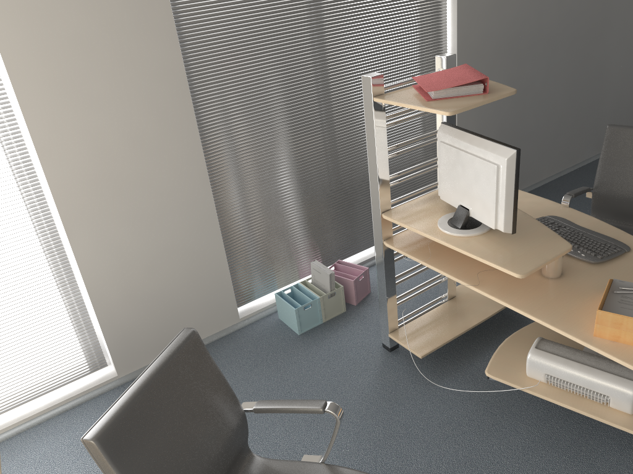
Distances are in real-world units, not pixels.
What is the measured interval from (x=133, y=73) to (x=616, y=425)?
2.66 metres

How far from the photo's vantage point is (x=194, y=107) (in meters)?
2.99

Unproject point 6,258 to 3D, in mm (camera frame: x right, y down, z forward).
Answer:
(-1526, 108, 2699)

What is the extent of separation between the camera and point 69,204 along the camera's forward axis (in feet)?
8.92

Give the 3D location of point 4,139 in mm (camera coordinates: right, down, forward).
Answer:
(-1440, -452, 2531)

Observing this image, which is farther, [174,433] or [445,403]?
[445,403]

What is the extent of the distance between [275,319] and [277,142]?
1139 mm

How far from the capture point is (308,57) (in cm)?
329

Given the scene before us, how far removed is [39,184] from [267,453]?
67.1 inches

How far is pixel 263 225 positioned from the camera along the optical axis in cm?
350

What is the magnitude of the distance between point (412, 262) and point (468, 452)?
173 centimetres

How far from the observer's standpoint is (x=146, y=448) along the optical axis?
1520mm

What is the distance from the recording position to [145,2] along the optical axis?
262 centimetres

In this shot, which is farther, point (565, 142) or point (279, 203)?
point (565, 142)

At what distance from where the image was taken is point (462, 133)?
244cm

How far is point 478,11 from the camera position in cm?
386

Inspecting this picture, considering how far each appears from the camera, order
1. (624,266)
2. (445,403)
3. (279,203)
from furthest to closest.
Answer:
(279,203) > (445,403) > (624,266)

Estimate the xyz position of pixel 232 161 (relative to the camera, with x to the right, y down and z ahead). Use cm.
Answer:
(-50, -45, 323)

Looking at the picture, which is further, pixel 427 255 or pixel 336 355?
pixel 336 355

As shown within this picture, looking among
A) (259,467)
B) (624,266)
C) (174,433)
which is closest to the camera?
(174,433)

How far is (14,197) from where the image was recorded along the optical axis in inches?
104

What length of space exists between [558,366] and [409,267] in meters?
1.71

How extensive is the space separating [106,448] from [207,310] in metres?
1.97
